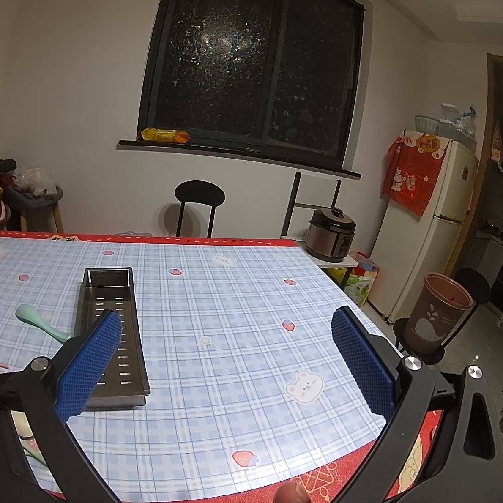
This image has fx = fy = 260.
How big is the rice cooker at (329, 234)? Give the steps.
Physical size ≈ 31.5 cm
Endpoints: (321, 260), (338, 208)
Size in pixels = √((338 − 321)² + (260 − 208)²) = 55 px
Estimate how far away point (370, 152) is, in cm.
161.6
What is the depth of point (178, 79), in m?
1.252
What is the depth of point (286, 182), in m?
1.560
